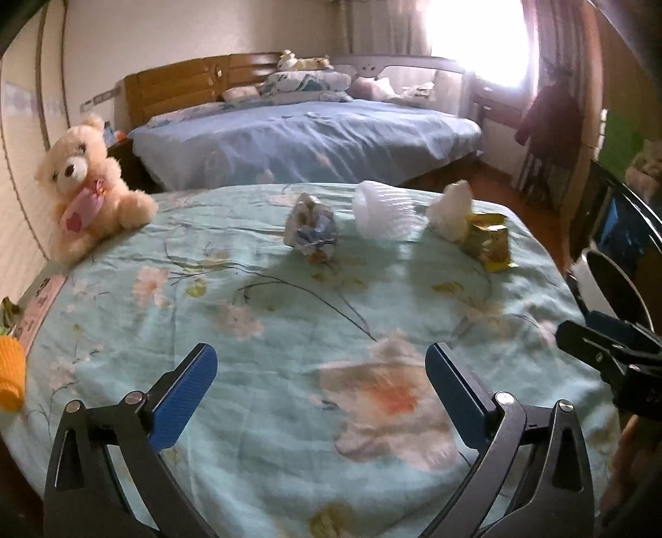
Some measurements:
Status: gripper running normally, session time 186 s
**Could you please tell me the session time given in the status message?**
The session time is 186 s.

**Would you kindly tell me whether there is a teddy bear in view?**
Yes, there is a teddy bear on the left.

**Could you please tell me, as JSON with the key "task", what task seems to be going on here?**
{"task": "picking up crumpled wrappers and packaging from a cloth-covered surface"}

**distance camera the green floral bedspread seen at (290, 331)
Answer in centimeters.**
Roughly 19.3 centimetres from the viewpoint.

**Width across the crumpled foil wrapper seen at (313, 232), please. Answer in centimeters.**
Close to 5.3 centimetres.

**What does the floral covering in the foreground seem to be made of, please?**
It seems to be made of fabric.

